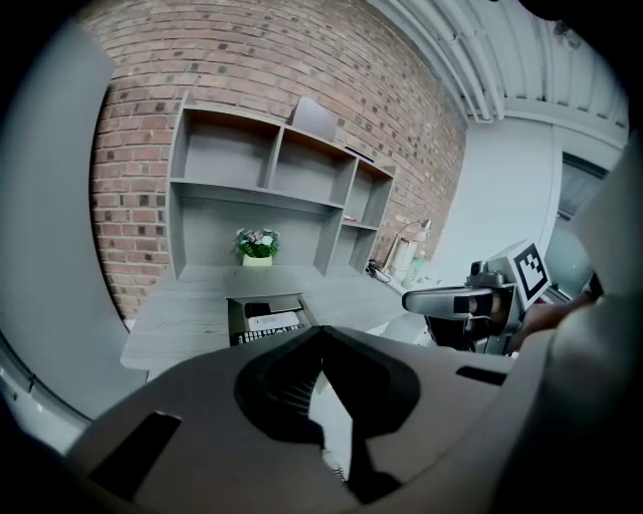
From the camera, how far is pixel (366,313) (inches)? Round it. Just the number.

21

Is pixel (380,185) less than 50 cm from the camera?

No

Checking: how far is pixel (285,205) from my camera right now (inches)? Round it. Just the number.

24

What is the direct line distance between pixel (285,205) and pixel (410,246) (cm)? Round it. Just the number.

88

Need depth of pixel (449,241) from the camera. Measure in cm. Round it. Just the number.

149

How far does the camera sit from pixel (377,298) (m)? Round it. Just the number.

0.66

